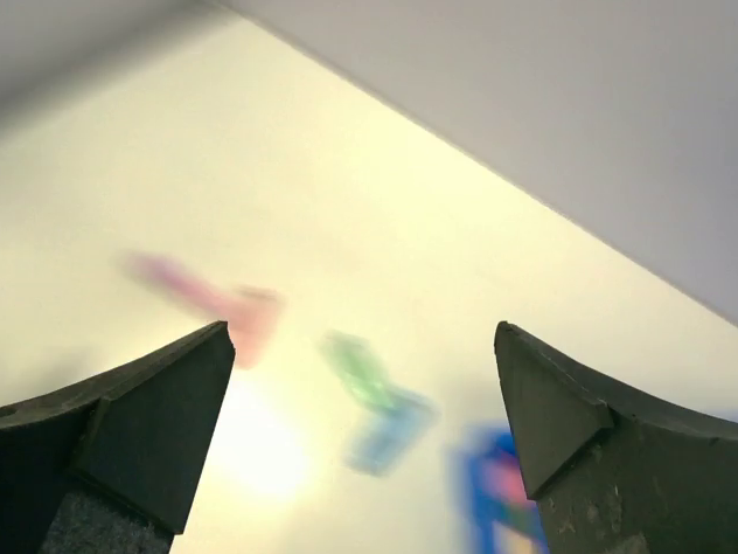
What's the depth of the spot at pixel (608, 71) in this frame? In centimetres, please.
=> 43.0 cm.
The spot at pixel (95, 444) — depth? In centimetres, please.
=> Close to 8.0 cm.
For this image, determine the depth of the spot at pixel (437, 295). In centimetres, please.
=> 49.1 cm from the camera.
